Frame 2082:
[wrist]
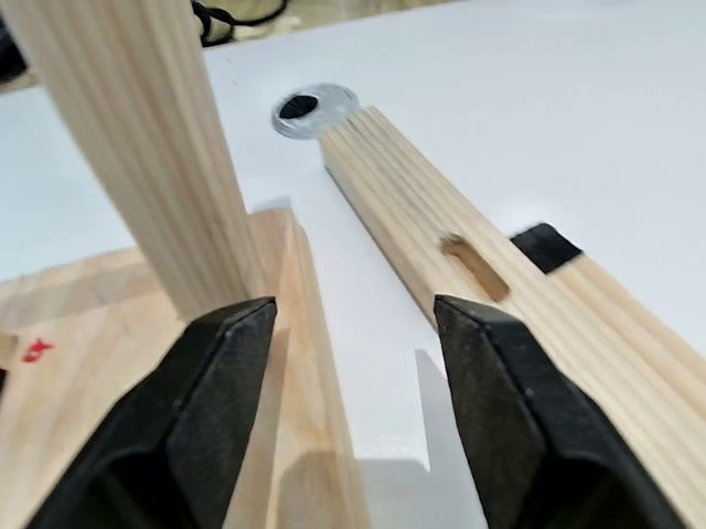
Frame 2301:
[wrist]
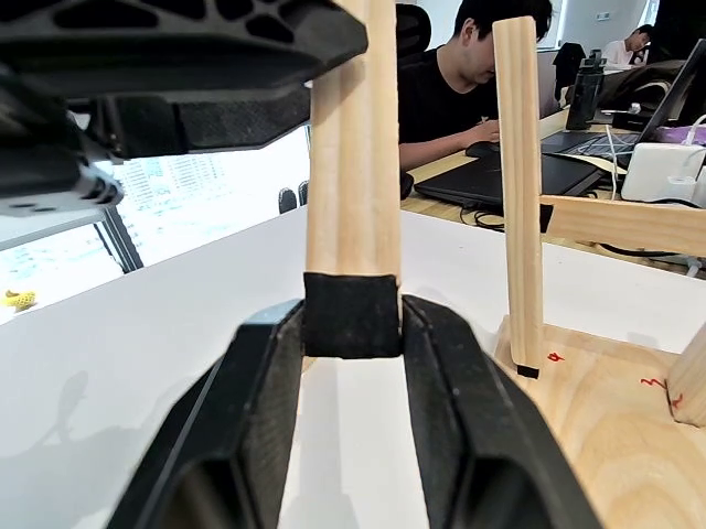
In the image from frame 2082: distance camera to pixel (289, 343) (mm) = 124
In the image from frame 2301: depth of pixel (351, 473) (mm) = 213
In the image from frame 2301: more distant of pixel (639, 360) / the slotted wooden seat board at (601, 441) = pixel (639, 360)
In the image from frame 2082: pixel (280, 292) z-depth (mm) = 137
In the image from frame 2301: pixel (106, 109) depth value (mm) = 101
